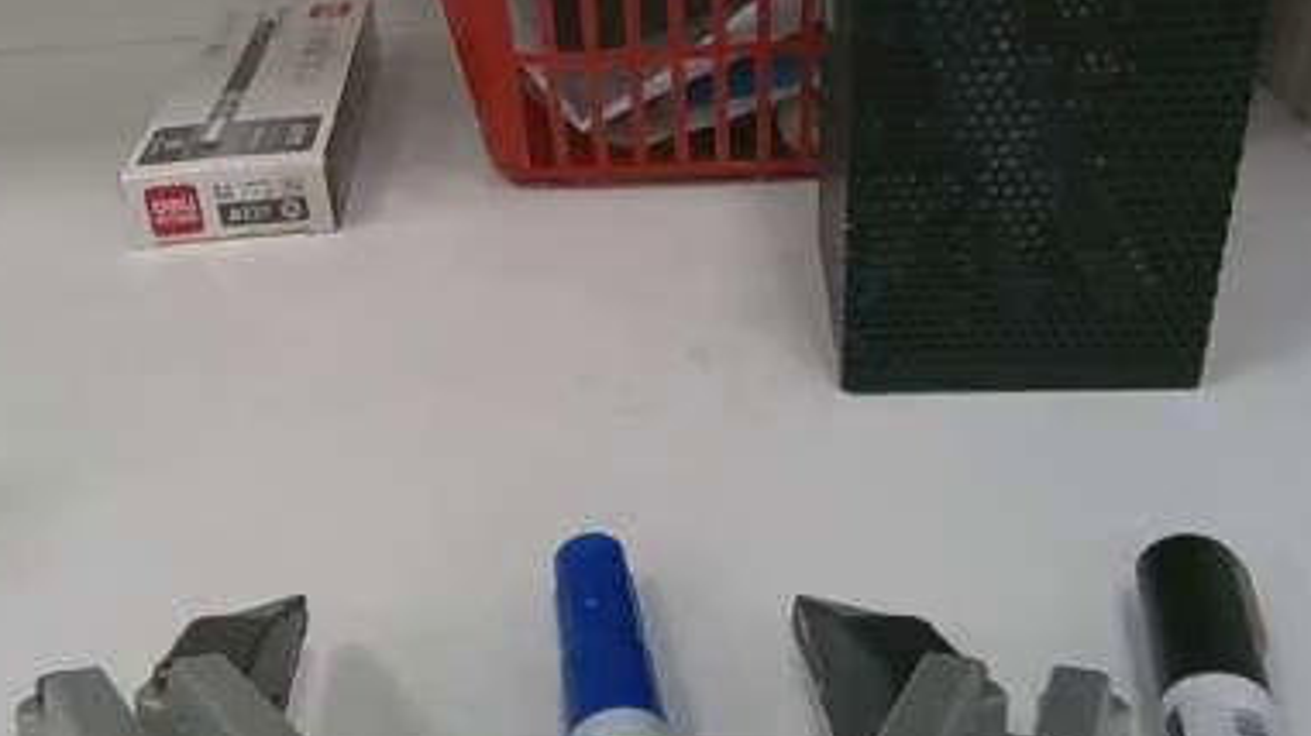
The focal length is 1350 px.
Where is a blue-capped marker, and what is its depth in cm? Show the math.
Location: (603, 637)
Edges: (560, 646), (649, 639)
Apparent span = √((649 - 560)² + (646 - 639)²) = 89 px
Real span ≈ 1.3 cm
Distance = focal length × real span / apparent span = 1350 × 1.3 / 89 = 19.7 cm
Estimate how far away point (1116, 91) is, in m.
0.240
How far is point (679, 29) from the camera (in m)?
0.342
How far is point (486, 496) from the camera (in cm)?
26.4
